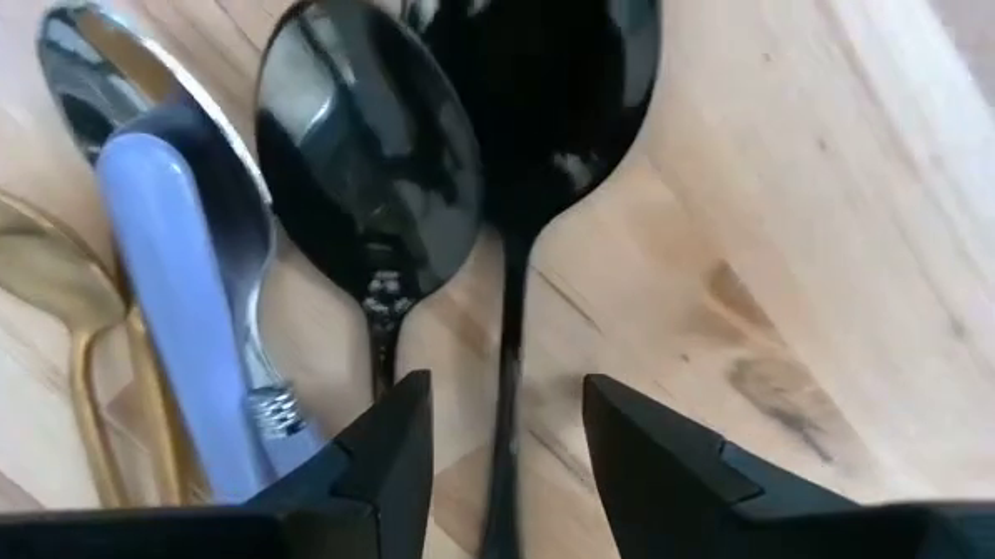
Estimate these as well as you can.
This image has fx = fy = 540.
Prompt: For this frame, decide whether the end effector is aligned with the gold spoon at (10, 251) to within 0.044 meters. Write 1 for yes and 0 for no.
Response: 0

Prompt: Please estimate the fingertips' distance from the silver spoon at (85, 67). Answer in a sentence.
Response: The fingertips are 0.100 meters from the silver spoon at (85, 67).

